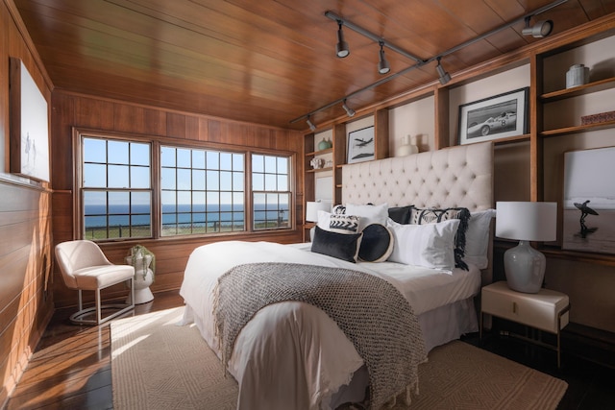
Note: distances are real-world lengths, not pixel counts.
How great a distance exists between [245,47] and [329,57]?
2.47 feet

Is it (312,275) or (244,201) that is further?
(244,201)

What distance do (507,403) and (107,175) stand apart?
462 centimetres

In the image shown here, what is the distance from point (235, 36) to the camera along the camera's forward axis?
2.37m

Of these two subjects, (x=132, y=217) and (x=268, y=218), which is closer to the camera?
(x=132, y=217)

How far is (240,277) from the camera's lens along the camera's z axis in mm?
1891

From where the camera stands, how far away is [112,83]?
3217 mm

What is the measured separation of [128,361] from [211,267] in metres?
0.93

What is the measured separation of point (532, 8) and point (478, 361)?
2.56 m

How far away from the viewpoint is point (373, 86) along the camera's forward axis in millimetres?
3342

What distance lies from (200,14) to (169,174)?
2.68 metres

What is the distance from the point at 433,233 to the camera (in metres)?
2.42

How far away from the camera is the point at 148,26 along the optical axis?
2215mm

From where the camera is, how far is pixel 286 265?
81.0 inches

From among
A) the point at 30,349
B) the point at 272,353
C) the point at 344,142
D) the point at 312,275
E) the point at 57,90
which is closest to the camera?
the point at 272,353

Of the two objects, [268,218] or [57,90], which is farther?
[268,218]

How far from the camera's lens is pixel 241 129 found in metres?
4.75

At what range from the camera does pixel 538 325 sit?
83.0 inches

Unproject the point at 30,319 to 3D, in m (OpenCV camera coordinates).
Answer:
(-2.26, 0.93, 2.39)

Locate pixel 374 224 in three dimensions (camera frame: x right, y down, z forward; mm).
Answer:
(645, 186, 2830)

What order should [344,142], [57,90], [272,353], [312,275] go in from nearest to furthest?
[272,353] < [312,275] < [57,90] < [344,142]

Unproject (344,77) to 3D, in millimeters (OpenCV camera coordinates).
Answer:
(399, -1380, 3162)

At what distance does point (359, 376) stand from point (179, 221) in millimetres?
3428
